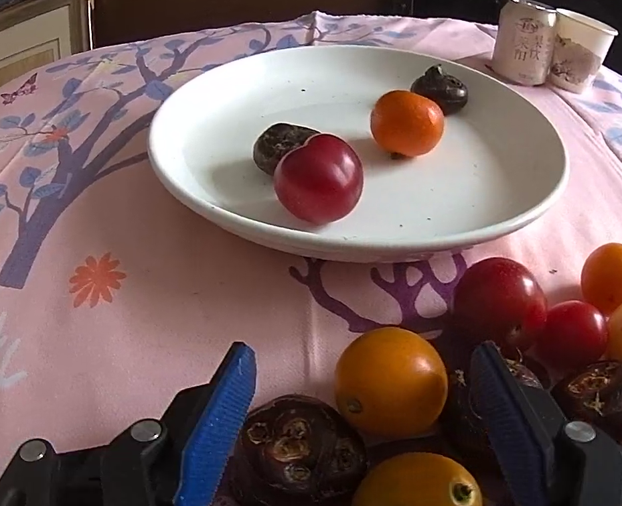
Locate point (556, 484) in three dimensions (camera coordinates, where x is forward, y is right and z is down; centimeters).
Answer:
(5.8, 4.4, 4.4)

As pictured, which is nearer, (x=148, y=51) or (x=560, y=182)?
(x=560, y=182)

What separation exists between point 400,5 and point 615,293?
109.6cm

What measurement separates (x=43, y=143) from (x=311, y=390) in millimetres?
313

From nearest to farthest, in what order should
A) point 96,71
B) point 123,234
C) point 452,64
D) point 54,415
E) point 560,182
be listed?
point 54,415, point 560,182, point 123,234, point 452,64, point 96,71

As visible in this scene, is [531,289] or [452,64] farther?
[452,64]

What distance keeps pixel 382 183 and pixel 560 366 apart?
0.450 feet

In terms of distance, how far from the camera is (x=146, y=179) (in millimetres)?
244

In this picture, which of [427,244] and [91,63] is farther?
[91,63]

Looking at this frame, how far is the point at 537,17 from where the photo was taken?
0.32 metres

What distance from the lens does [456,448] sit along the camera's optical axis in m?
0.12

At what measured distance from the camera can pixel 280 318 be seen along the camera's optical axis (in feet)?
0.56

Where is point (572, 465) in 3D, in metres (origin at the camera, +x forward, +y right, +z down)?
(0.060, 0.049, 0.042)

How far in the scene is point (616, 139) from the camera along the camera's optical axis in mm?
286

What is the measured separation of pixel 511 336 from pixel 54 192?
28.2 centimetres

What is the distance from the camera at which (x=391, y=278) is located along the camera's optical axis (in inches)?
7.30

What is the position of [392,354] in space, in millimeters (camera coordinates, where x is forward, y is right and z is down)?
(120, 24, 31)

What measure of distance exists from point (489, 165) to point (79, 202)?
264mm

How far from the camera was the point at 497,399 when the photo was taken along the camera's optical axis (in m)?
0.09

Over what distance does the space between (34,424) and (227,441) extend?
0.11 metres

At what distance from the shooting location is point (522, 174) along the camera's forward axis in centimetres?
22.3

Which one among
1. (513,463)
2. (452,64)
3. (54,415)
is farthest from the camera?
(452,64)

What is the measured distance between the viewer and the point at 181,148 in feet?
0.76
